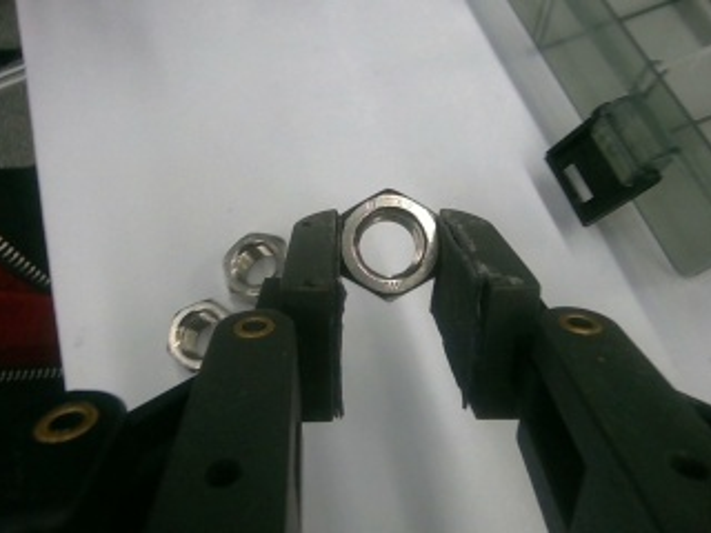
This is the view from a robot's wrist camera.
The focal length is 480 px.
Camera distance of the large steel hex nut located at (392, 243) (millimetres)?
160mm
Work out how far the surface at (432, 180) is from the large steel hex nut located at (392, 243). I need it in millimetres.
26mm
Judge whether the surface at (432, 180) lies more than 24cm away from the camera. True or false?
false
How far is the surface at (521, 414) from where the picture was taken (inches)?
3.1in
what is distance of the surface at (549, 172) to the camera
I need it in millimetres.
161mm
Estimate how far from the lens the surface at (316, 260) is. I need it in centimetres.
8.1cm
